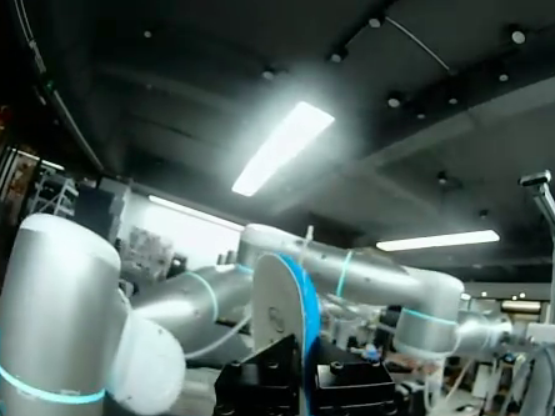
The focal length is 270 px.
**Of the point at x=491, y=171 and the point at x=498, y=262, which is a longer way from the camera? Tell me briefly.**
The point at x=498, y=262 is the more distant one.

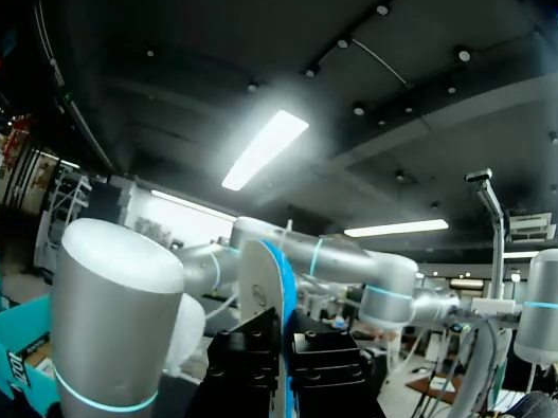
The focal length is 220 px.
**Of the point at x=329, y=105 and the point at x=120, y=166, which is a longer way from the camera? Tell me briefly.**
The point at x=120, y=166 is the more distant one.

